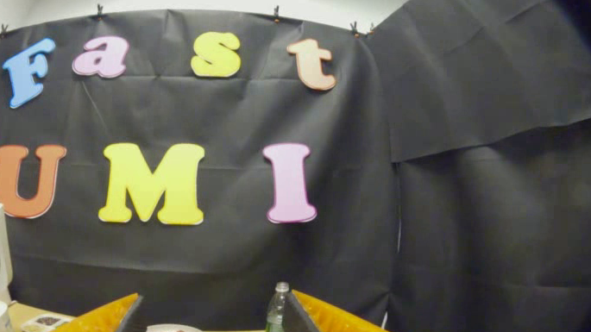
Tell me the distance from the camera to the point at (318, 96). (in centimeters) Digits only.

112.8

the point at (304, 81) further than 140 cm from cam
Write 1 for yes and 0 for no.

0

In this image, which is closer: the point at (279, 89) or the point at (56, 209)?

point at (56, 209)

